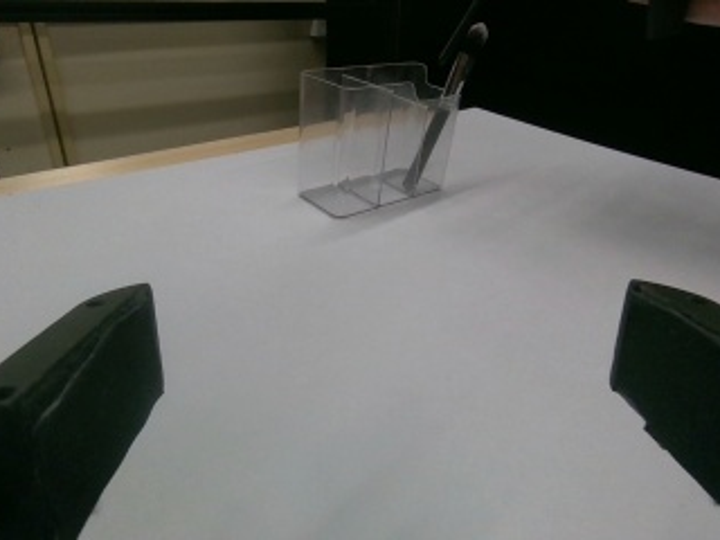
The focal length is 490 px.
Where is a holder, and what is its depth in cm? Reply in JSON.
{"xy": [379, 118], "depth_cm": 35.7}
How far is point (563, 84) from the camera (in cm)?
100.8
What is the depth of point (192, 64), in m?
1.533
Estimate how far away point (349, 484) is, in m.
0.191
